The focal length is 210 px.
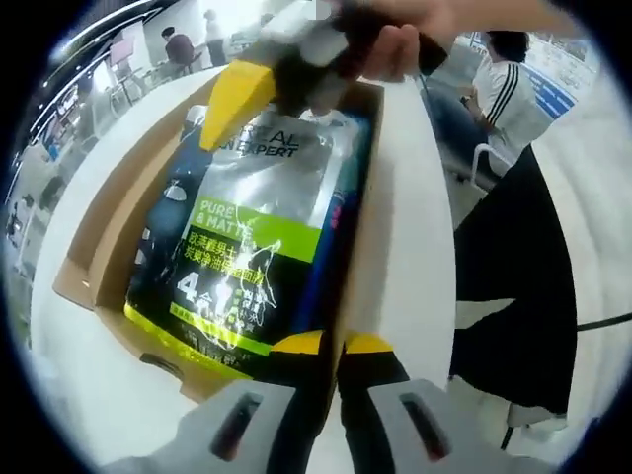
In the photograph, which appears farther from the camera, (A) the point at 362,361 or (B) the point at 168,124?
(B) the point at 168,124

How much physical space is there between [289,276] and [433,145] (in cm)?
30.7

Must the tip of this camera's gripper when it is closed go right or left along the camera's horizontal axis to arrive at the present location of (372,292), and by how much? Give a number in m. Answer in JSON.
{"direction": "right", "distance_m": 0.042}

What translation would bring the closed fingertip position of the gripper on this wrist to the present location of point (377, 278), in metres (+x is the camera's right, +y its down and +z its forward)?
(0.047, -0.016, 0.056)

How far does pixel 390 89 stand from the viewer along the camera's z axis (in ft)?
1.25

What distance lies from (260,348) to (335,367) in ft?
0.15

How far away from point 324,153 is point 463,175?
4.080 ft

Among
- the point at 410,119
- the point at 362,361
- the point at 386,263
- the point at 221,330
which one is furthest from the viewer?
the point at 410,119

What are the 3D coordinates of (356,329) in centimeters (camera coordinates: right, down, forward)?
(2.4, 7.3, 16.0)

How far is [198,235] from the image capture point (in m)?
0.11

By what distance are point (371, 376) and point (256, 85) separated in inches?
5.06

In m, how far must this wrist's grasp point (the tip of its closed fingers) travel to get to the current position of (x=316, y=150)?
0.11

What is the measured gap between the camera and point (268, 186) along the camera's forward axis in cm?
12.2

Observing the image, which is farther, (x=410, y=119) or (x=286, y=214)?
(x=410, y=119)

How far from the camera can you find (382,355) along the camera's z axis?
0.08 meters

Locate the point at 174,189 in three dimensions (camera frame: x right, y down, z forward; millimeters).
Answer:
(-110, -37, 118)

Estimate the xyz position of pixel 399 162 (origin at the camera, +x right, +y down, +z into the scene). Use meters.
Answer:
(0.096, -0.103, 0.252)

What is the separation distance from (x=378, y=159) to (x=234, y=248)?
21.4 cm

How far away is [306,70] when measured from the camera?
0.280 feet

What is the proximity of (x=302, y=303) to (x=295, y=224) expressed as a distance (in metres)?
0.04

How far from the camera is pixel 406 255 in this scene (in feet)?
0.63

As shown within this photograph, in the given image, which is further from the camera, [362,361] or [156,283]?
[156,283]

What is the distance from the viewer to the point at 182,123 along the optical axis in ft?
0.76

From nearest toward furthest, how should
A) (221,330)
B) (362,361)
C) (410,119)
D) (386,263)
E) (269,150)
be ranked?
(362,361) → (221,330) → (269,150) → (386,263) → (410,119)

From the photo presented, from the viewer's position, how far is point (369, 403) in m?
0.05

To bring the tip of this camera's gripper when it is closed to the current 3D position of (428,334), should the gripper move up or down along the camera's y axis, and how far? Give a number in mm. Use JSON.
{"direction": "down", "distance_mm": 33}

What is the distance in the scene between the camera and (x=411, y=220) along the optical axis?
0.21 m
